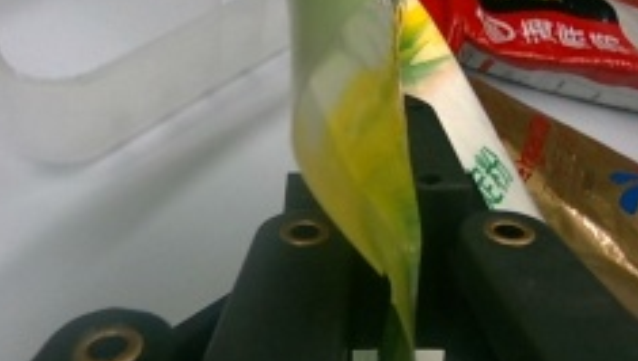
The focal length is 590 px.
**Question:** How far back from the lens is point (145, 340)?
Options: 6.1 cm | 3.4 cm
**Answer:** 6.1 cm

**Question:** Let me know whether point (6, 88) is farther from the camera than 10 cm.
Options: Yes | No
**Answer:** Yes

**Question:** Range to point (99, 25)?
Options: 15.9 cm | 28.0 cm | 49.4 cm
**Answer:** 28.0 cm

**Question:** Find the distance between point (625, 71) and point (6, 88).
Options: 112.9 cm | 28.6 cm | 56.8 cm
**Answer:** 28.6 cm

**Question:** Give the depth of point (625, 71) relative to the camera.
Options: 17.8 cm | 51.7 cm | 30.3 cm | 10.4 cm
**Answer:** 30.3 cm

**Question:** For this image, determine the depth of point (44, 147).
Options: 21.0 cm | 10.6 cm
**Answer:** 21.0 cm

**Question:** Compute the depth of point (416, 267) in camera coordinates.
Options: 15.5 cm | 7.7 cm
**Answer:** 7.7 cm

